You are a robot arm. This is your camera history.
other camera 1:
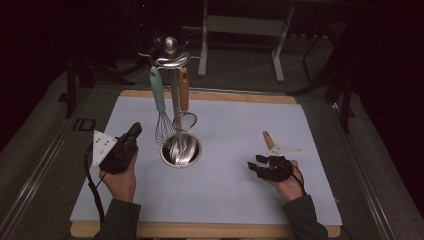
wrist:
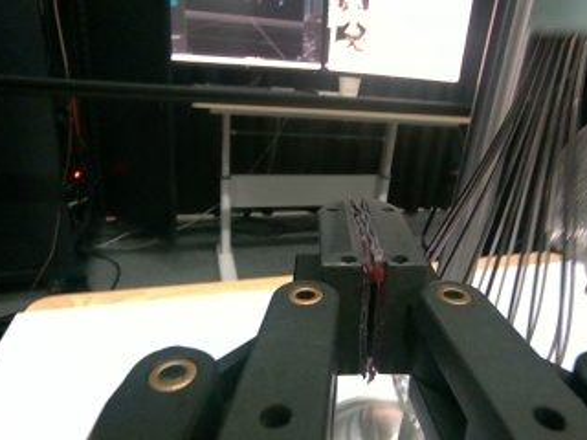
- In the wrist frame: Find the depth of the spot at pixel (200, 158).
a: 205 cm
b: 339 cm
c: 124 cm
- a
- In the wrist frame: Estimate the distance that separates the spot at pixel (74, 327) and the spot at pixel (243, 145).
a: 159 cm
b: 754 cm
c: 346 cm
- a
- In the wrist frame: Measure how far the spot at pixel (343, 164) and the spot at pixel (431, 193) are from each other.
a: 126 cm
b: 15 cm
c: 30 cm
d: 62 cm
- d
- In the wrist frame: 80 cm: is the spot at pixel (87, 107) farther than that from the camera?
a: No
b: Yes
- b
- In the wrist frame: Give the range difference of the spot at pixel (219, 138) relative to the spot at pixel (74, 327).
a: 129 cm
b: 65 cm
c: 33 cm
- a
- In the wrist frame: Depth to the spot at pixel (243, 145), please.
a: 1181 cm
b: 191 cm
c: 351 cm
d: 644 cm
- b
